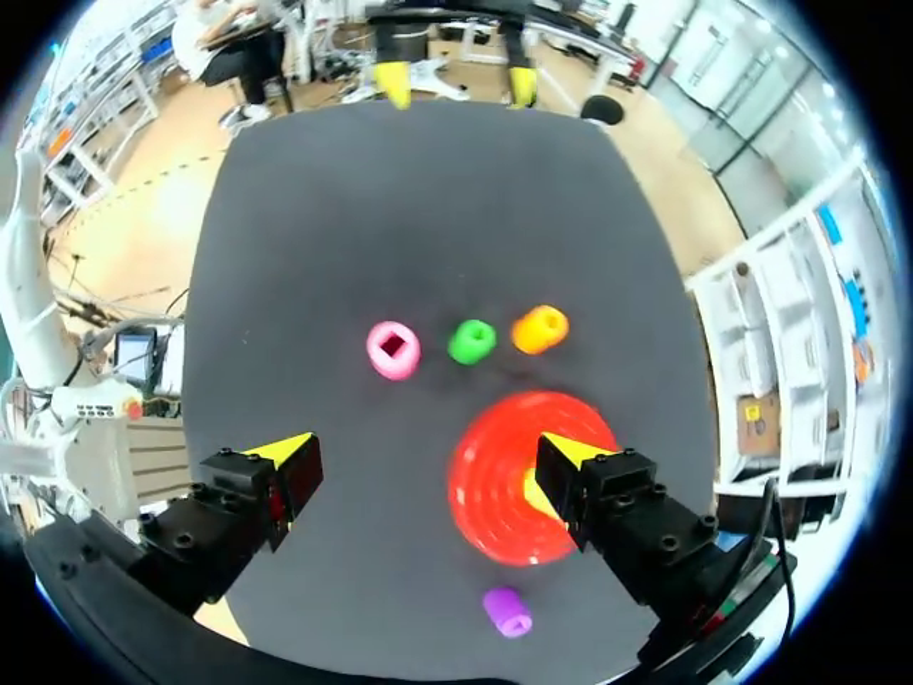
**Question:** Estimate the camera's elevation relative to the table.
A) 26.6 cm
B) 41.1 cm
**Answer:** A

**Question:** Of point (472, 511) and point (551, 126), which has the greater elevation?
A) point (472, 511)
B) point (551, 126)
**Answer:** A

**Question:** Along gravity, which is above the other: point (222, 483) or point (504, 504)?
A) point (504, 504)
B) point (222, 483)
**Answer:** B

